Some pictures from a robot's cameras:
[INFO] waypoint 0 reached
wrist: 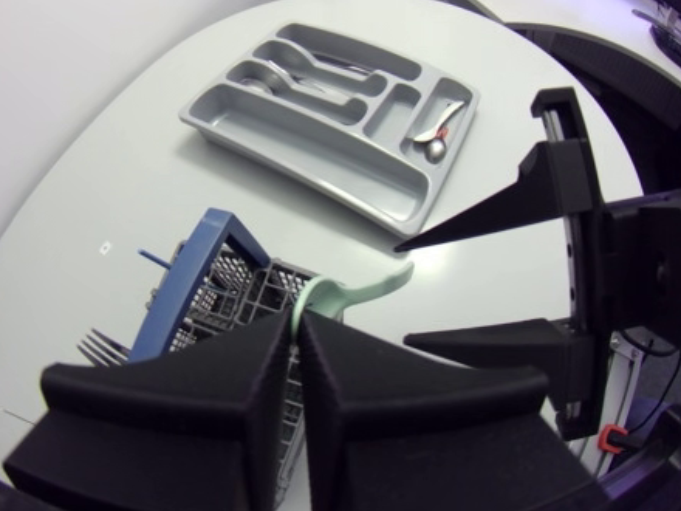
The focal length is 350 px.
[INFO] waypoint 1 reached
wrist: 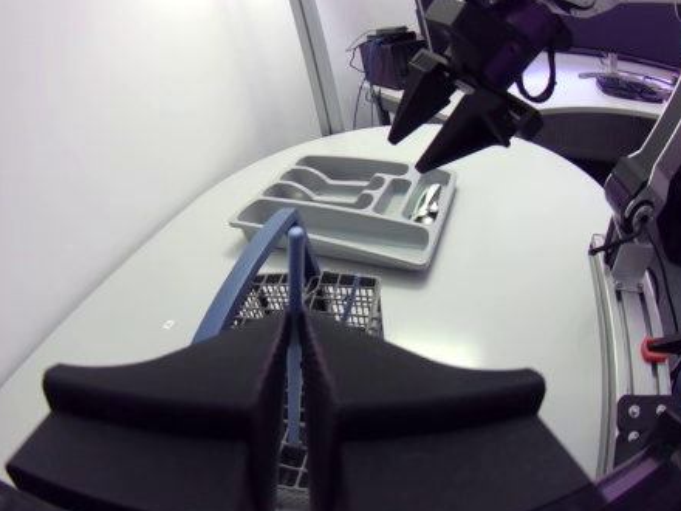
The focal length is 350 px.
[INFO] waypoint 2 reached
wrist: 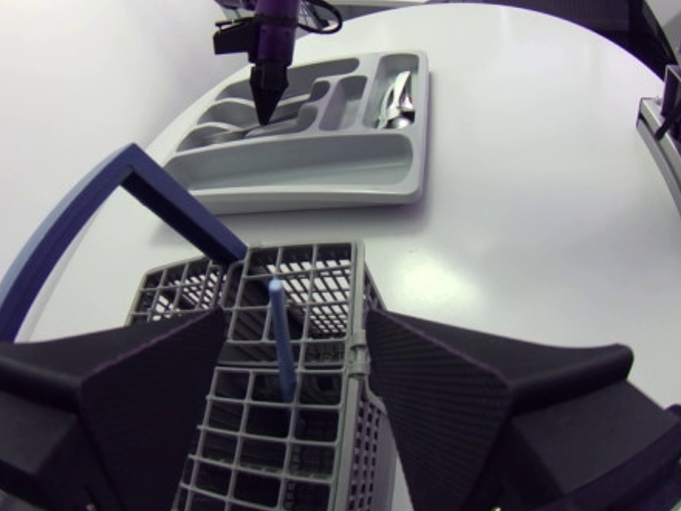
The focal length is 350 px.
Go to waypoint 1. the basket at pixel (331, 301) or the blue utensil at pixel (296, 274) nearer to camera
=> blue utensil
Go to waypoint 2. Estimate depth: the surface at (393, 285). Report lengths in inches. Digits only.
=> 11.2
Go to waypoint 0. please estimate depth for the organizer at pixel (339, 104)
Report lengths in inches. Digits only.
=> 18.2
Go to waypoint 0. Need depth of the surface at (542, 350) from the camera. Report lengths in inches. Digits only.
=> 4.9
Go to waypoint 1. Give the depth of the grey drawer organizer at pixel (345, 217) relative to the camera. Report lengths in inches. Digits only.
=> 23.4
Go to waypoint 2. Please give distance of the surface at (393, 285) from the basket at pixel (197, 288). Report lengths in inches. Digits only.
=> 6.2
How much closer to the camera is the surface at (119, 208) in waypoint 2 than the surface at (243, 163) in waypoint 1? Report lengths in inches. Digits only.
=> 18.9
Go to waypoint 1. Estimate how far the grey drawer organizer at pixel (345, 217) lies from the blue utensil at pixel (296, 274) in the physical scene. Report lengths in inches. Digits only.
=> 19.4
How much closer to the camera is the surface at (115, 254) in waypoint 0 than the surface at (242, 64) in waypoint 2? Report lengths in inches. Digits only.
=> 25.0
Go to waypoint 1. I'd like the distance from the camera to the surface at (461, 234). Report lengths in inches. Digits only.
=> 22.0
